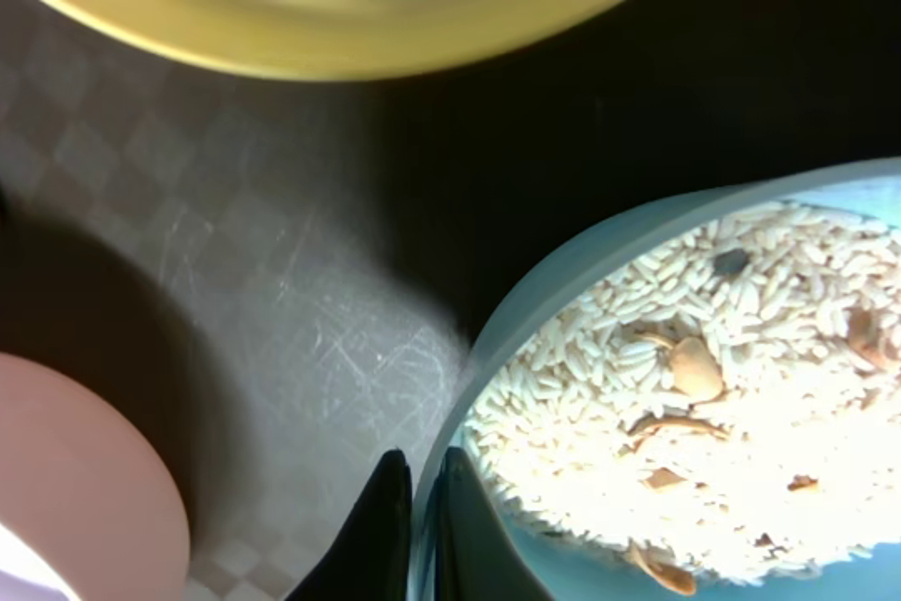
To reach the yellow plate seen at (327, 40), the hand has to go left.
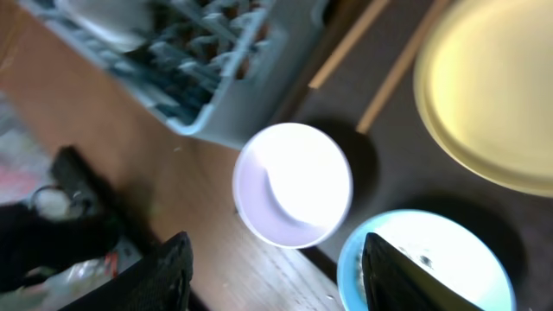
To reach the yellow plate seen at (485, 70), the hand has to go right.
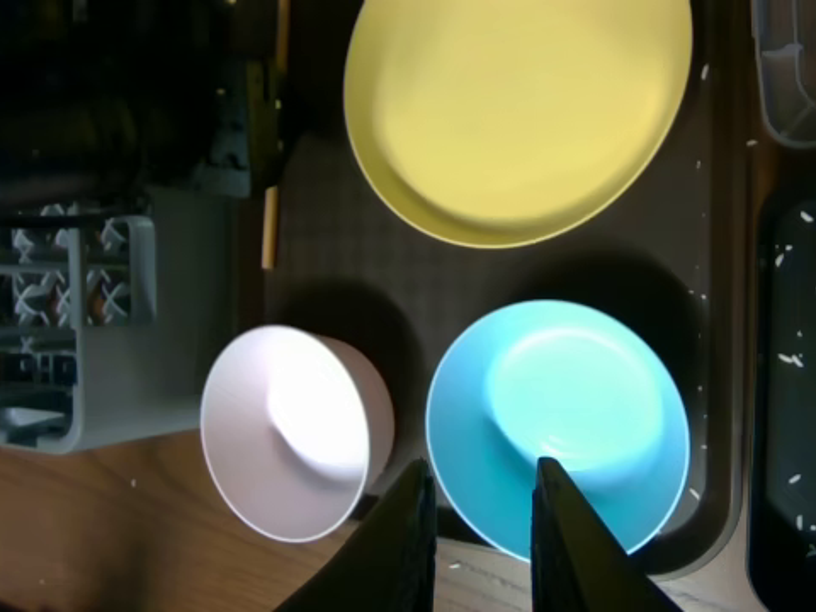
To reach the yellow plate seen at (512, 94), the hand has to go right.
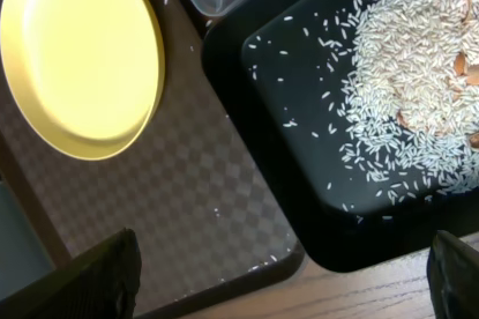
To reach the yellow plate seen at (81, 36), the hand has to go left.
